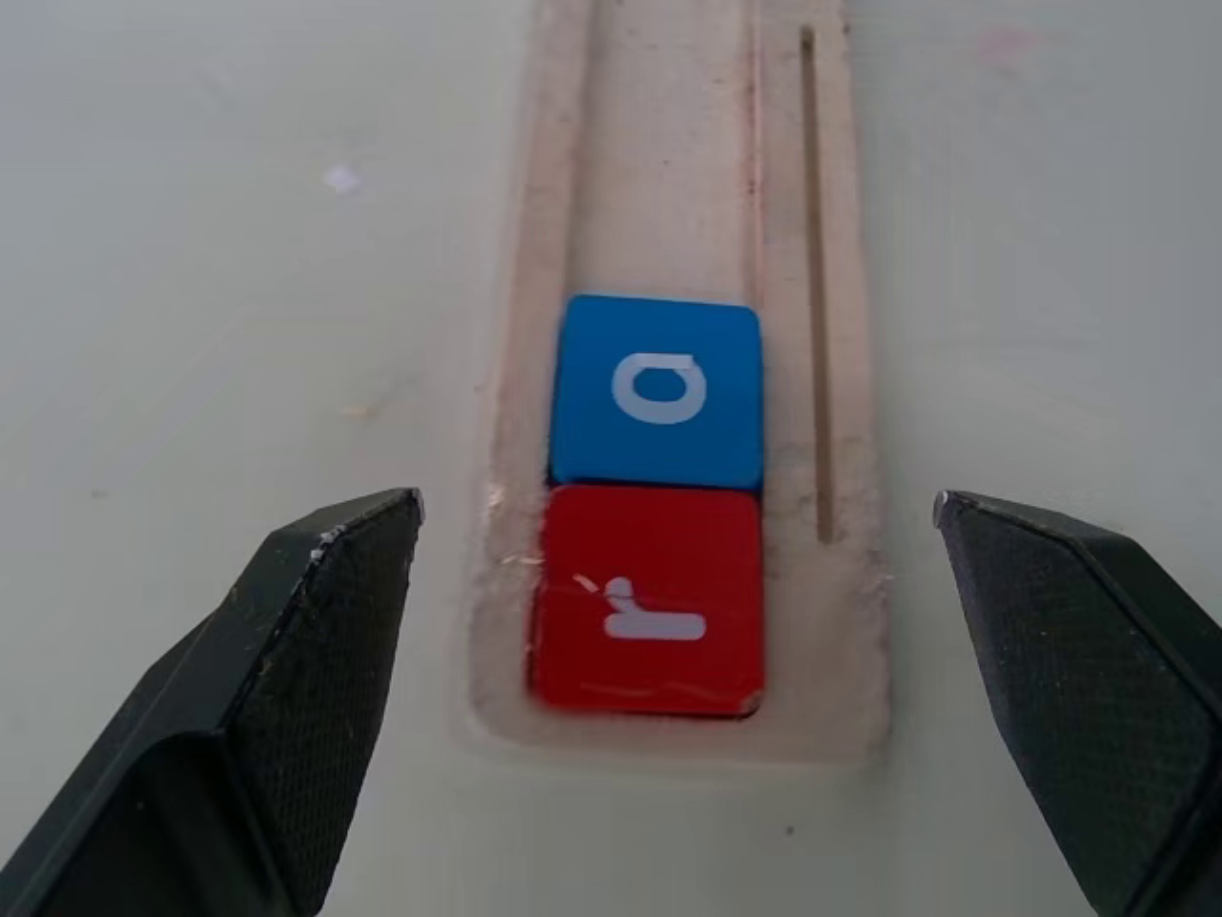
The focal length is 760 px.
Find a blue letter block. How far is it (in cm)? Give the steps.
Location: (659, 377)
Endpoints: (556, 388), (760, 395)
Apparent size = sqrt((760 - 556)^2 + (395 - 388)^2) = 204 px
Real size ≈ 3.2 cm
Distance = focal length * real size / apparent size = 760 * 3.2 / 204 = 11.9 cm
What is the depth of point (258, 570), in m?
0.072
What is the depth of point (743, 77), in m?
0.148
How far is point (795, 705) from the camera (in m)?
0.103
